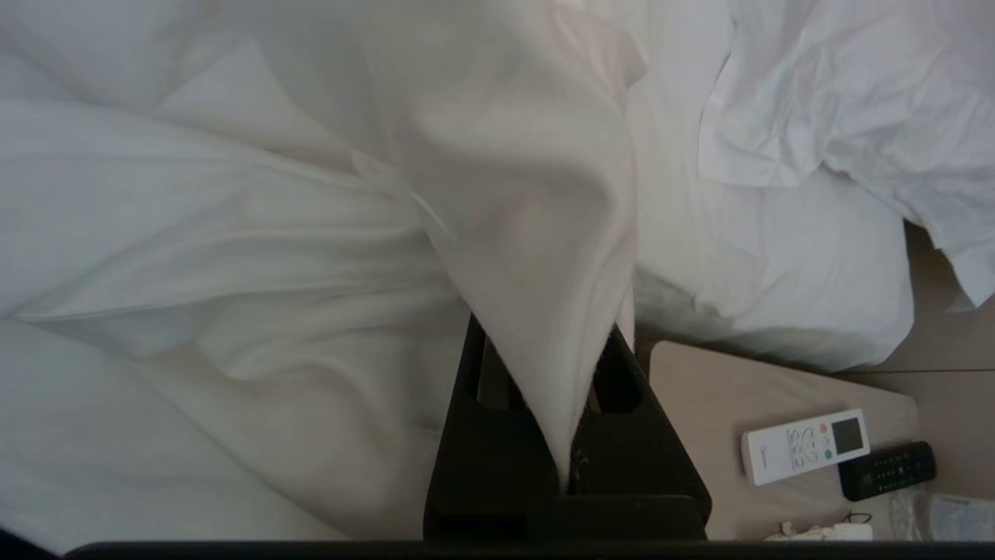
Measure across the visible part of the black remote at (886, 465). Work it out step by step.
True span ≈ 4.8 cm
Opposite edges: (881, 448), (893, 490)
Apparent span = √((893 − 881)² + (490 − 448)²) = 44 px
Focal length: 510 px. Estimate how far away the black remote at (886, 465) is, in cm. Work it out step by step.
Depth = focal length × true span / apparent span = 510 × 4.8 / 44 = 55.6 cm
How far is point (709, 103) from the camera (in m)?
0.441
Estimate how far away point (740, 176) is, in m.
0.433
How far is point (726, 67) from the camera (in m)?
0.454
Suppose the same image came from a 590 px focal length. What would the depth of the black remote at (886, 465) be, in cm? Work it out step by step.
Depth = focal length × true span / apparent span = 590 × 4.8 / 44 = 64.4 cm
